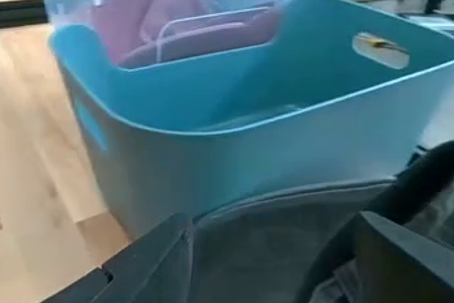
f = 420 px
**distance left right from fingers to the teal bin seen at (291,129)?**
1.7 cm right.

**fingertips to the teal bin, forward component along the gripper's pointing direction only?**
11.0 cm.

